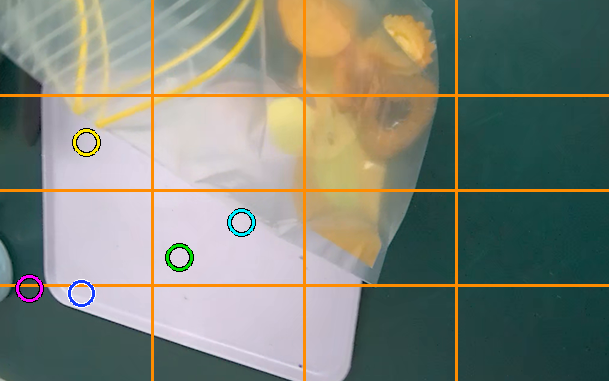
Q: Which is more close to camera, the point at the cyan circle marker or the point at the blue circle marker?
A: point at the cyan circle marker
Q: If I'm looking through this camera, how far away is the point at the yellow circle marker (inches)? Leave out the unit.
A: 17.2
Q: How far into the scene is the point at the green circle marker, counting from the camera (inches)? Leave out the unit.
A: 17.0
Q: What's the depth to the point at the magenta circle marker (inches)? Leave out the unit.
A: 19.8
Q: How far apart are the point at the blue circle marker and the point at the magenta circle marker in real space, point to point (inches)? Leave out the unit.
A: 3.6
